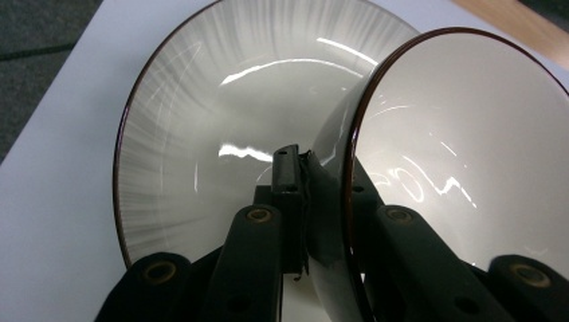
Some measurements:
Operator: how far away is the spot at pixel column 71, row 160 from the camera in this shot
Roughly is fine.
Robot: Roughly 11 centimeters from the viewpoint.
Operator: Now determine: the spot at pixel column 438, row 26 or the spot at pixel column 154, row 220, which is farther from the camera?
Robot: The spot at pixel column 438, row 26, it's more distant.
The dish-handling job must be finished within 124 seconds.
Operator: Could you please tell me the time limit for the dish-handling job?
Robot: The time limit is 124 seconds.
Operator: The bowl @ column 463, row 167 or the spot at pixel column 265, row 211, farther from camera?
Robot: Looks like the bowl @ column 463, row 167.
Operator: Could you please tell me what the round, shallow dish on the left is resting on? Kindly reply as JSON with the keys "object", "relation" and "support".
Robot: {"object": "round shallow dish", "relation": "on", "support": "white surface"}
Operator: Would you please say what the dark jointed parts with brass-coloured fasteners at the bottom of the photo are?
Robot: The gripper's fingers
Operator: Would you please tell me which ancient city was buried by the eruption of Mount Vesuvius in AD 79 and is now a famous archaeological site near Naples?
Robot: Pompeii was buried by the eruption of Mount Vesuvius in AD 79.
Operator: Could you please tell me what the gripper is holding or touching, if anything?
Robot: The gripper appears to be holding a deep, cup- or bowl-like dish with a brown rim by its side.
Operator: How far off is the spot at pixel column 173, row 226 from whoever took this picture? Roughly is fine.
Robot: Estimated at 10 centimeters.
